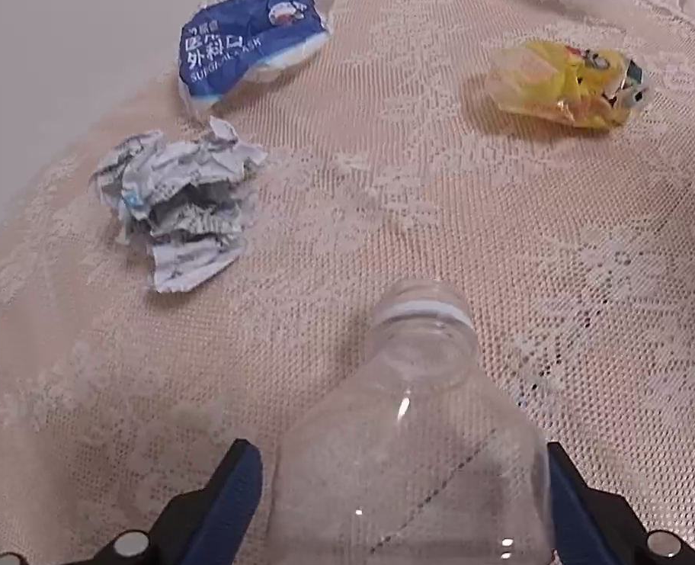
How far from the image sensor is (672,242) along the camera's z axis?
148 mm

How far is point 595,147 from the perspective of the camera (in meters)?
0.178

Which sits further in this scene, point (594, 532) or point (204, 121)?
point (204, 121)

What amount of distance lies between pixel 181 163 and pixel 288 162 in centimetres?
5.9

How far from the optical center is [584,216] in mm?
163

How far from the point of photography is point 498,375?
0.138 metres

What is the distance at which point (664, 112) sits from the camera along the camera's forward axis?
0.601 ft

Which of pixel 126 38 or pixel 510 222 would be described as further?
pixel 126 38

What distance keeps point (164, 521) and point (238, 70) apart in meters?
0.194

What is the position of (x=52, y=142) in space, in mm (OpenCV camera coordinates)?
(-194, -96, 254)

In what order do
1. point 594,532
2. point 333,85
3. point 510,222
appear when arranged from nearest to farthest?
point 594,532, point 510,222, point 333,85

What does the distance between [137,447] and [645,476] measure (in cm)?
17.2

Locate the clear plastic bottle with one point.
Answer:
(412, 527)

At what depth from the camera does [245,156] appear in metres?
0.186

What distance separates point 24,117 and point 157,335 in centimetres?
18.8

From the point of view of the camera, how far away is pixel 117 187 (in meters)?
0.155

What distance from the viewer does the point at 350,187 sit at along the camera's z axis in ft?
0.615

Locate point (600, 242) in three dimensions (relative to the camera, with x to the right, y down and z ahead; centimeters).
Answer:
(9.3, -1.7, 15.5)
